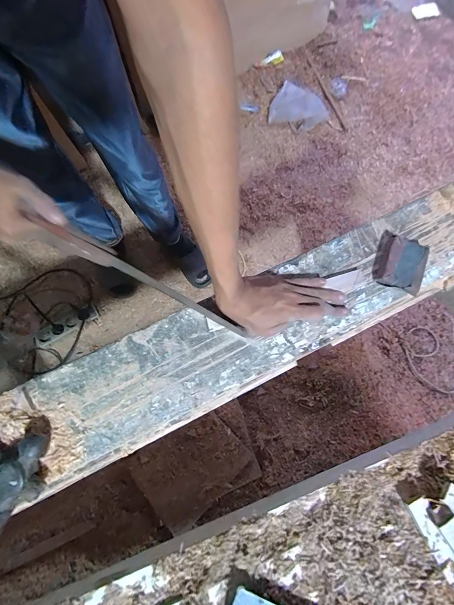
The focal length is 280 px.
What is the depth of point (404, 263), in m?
0.384
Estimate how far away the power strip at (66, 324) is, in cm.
93.0
